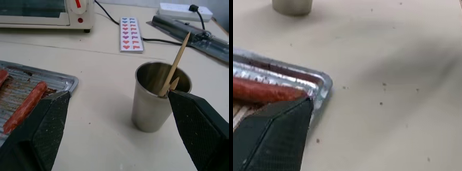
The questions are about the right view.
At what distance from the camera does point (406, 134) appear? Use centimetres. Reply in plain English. Point (406, 134) lies at roughly 28.2 cm from the camera.
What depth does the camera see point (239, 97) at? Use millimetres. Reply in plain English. In this image, the depth of point (239, 97) is roughly 289 mm.
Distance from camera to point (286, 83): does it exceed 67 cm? No.
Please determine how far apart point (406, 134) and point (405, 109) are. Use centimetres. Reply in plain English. The vector from point (406, 134) to point (405, 109) has a length of 3.2 cm.
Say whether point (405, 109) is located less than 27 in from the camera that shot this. Yes.
